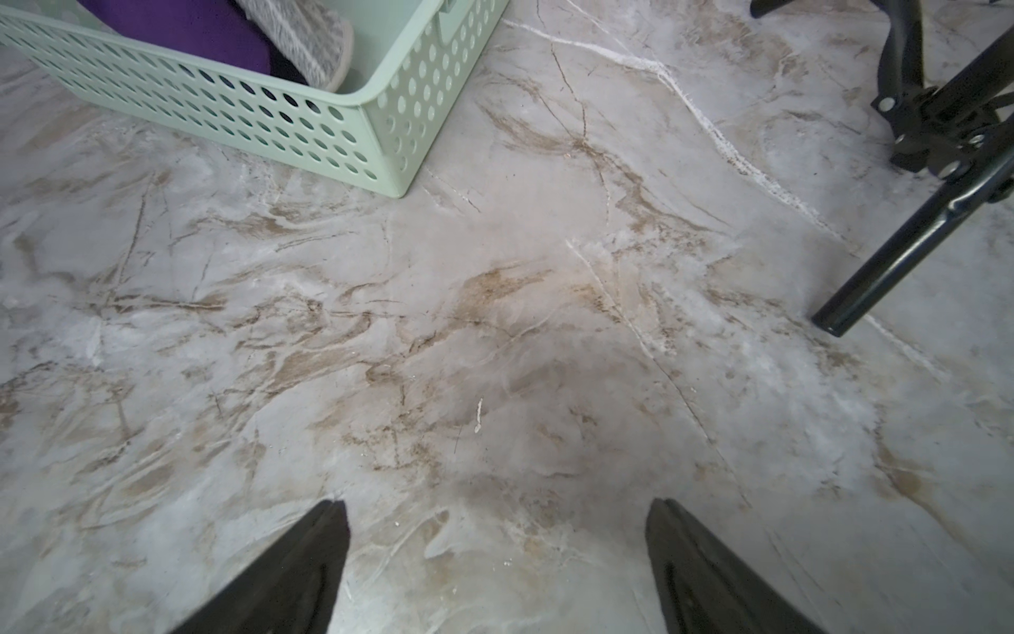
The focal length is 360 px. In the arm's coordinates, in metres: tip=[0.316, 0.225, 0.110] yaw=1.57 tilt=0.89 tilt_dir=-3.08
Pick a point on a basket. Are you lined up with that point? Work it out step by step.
Basket: pixel (307, 121)
Spot straight below the gripper: (514, 502)
Error right in the picture ~ -0.118 m
Error up in the picture ~ 0.187 m
Picture right, in the arm's axes = (cos(yaw), sin(yaw)) = (cos(1.57), sin(1.57)) = (0.001, 1.000)
Picture up, in the arm's axes = (-sin(yaw), cos(yaw)) = (-1.000, 0.001)
Move = error right * picture right + error up * picture up = -0.118 * (0.001, 1.000) + 0.187 * (-1.000, 0.001) = (-0.187, -0.118) m
New position = tip + move = (0.316, 0.225) + (-0.187, -0.118) = (0.129, 0.107) m
Distance to move = sqrt((-0.187)**2 + (-0.118)**2) = 0.221 m
Lined up (within 0.02 m)? 0.221 >= 0.02, so no
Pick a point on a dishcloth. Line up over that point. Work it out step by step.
Dishcloth: pixel (307, 37)
Spot straight below the gripper: (514, 502)
Error right in the picture ~ -0.135 m
Error up in the picture ~ 0.260 m
Picture right, in the arm's axes = (cos(yaw), sin(yaw)) = (cos(1.57), sin(1.57)) = (0.001, 1.000)
Picture up, in the arm's axes = (-sin(yaw), cos(yaw)) = (-1.000, 0.001)
Move = error right * picture right + error up * picture up = -0.135 * (0.001, 1.000) + 0.260 * (-1.000, 0.001) = (-0.260, -0.135) m
New position = tip + move = (0.316, 0.225) + (-0.260, -0.135) = (0.056, 0.090) m
Distance to move = sqrt((-0.260)**2 + (-0.135)**2) = 0.293 m
Lined up already (within 0.02 m)? 0.293 >= 0.02, so no
